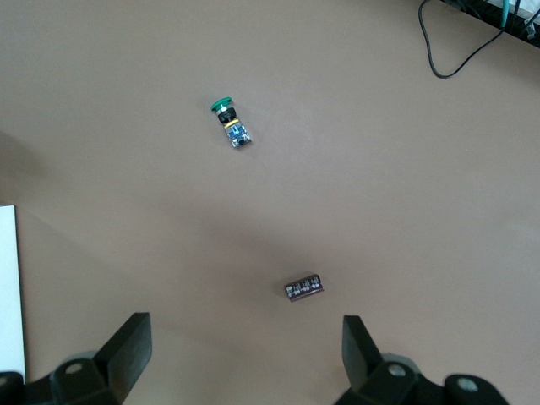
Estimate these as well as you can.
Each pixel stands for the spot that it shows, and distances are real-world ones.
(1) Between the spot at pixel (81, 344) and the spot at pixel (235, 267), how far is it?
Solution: Around 32.0 centimetres
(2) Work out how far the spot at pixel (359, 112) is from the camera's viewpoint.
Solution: Around 55.0 centimetres
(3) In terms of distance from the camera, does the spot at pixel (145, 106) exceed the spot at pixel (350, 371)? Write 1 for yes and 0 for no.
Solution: 1
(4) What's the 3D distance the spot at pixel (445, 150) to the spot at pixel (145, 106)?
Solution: Around 51.6 centimetres
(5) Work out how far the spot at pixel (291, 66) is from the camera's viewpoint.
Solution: Around 54.3 centimetres
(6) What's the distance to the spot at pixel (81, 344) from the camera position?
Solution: Around 59.4 centimetres
